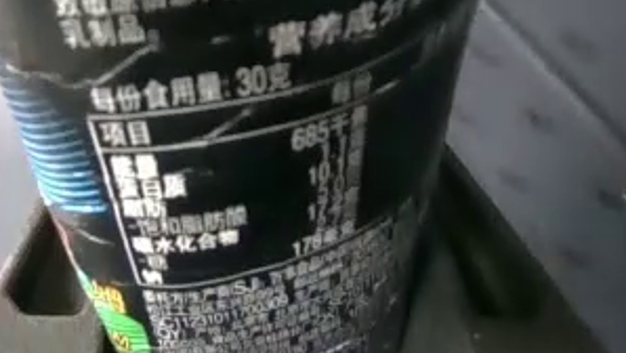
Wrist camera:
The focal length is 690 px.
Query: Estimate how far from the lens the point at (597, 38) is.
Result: around 0.18 m
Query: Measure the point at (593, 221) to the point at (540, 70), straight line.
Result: around 0.04 m
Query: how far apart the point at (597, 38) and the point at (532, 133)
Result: around 0.04 m
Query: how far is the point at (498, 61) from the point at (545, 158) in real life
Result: around 0.03 m
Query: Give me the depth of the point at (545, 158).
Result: around 0.21 m
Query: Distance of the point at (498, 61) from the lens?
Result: around 0.22 m
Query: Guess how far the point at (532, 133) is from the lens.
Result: around 0.22 m
